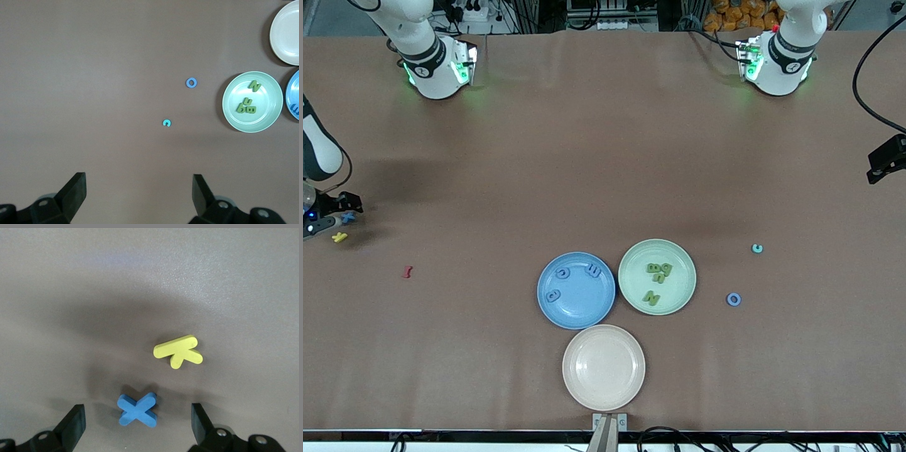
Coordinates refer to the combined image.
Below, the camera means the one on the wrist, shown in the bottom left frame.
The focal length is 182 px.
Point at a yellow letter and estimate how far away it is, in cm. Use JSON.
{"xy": [178, 351], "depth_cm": 13.1}
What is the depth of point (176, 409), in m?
0.151
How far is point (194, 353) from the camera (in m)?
0.131
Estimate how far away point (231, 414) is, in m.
0.150
